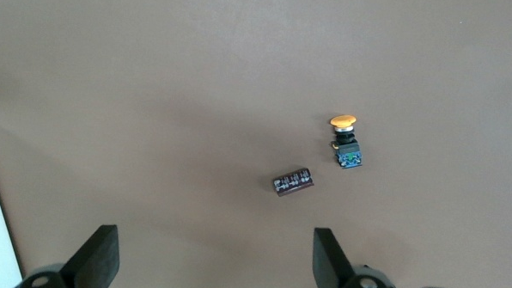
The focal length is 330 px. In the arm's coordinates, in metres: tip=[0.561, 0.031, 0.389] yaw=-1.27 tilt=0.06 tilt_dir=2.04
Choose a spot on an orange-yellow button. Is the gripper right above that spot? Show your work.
Orange-yellow button: pixel (344, 121)
Spot straight below the gripper: (246, 120)
Error right in the picture ≈ 0.155 m
Error up in the picture ≈ 0.002 m
Picture right, in the arm's axes = (cos(yaw), sin(yaw)) = (cos(-1.27), sin(-1.27)) = (0.296, -0.955)
Picture up, in the arm's axes = (-sin(yaw), cos(yaw)) = (0.955, 0.296)
Move = error right * picture right + error up * picture up = 0.155 * (0.296, -0.955) + 0.002 * (0.955, 0.296) = (0.048, -0.147) m
Target = tip + move = (0.561, 0.031) + (0.048, -0.147) = (0.609, -0.116) m
Length of the move = sqrt(0.048^2 + (-0.147)^2) = 0.155 m
Lined up (within 0.02 m)? 0.155 >= 0.02, so no
